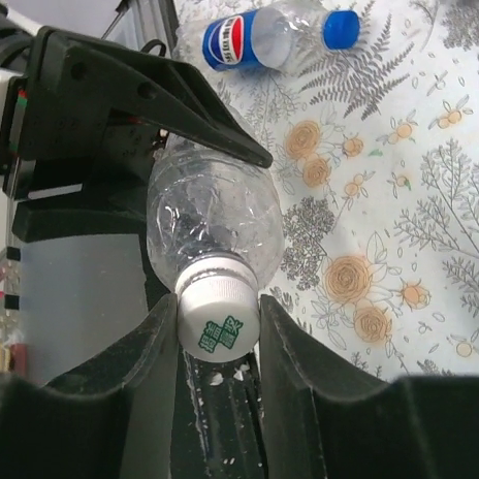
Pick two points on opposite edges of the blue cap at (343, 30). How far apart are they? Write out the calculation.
Real size ≈ 3.2 cm
Edge pixels: (322, 30), (359, 30)
Apparent size = 359 − 322 = 37 px
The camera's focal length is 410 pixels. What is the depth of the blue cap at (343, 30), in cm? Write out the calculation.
Distance = focal length × real size / apparent size = 410 × 3.2 / 37 = 35.5 cm
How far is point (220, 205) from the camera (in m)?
0.186
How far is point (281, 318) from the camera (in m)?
0.116
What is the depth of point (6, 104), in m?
0.182
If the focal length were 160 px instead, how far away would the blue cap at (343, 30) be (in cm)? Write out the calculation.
Distance = focal length × real size / apparent size = 160 × 3.2 / 37 = 13.8 cm
